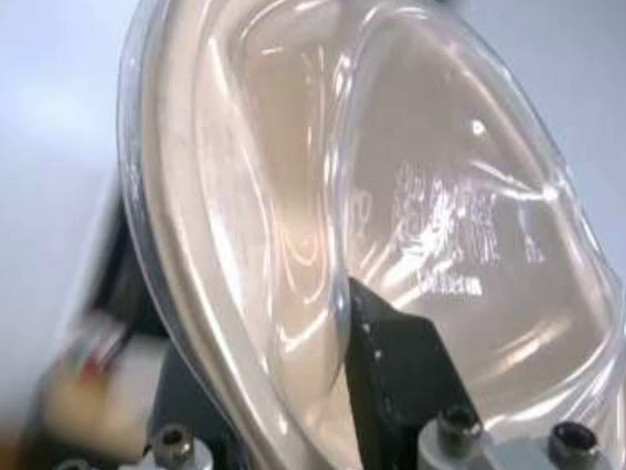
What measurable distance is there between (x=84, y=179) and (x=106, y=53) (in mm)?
85

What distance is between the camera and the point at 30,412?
0.44 metres

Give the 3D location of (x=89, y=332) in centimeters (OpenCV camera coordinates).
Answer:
(-20.1, 6.6, 46.0)

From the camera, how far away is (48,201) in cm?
44.1

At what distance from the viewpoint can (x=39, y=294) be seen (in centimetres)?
43.9

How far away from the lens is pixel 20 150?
1.420 feet

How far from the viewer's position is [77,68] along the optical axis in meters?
0.45

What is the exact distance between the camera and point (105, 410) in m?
0.42

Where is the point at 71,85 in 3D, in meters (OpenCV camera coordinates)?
(-0.210, -0.098, 0.449)

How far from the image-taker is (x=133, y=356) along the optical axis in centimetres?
46.8

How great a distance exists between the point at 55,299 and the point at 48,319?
0.049ft

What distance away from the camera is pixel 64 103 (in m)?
0.45

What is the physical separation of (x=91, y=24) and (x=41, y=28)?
0.04m

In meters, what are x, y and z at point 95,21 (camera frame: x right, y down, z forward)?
(-0.187, -0.138, 0.450)

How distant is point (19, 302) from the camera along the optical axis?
0.43 metres
